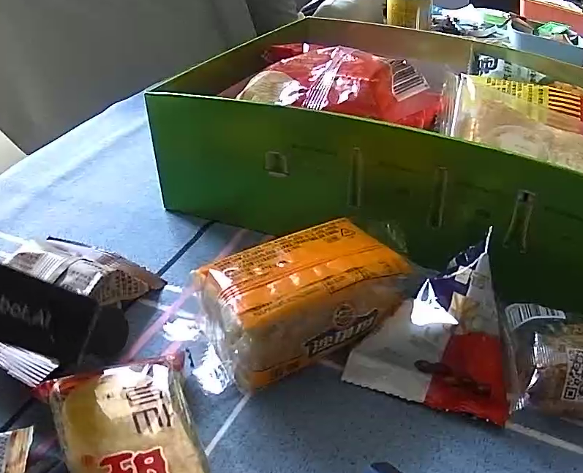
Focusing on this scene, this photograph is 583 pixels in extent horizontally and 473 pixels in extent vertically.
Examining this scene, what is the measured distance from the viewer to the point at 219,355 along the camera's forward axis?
176 millimetres

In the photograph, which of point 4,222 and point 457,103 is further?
point 4,222

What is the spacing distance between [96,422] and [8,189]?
0.796 ft

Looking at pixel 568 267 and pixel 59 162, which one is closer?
pixel 568 267

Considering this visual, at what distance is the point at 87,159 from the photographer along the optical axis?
34.4cm

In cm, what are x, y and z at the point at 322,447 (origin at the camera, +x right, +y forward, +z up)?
(1.1, 16.3, -6.6)

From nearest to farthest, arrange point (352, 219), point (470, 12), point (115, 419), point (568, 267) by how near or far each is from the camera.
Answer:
point (115, 419), point (568, 267), point (352, 219), point (470, 12)

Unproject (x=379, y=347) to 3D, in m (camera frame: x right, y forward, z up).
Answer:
(0.031, 0.183, -0.037)

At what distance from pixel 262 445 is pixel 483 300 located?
87 millimetres

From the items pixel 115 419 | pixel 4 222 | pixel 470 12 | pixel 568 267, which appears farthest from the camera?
pixel 470 12

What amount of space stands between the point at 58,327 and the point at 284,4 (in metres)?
0.622

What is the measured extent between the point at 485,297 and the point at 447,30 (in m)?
0.951

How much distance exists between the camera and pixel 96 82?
0.685 metres

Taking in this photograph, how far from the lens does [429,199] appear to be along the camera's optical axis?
0.708 feet

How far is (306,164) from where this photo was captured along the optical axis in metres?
0.234

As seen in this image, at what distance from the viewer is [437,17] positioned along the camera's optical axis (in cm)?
102.5

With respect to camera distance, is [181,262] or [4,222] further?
[4,222]

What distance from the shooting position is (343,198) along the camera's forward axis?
235 mm

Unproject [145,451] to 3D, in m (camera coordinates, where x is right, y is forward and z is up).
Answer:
(-0.037, 0.127, -0.054)

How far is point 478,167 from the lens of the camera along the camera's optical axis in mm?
200

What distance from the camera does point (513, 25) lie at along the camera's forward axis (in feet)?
3.057

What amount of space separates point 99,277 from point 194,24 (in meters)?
0.442
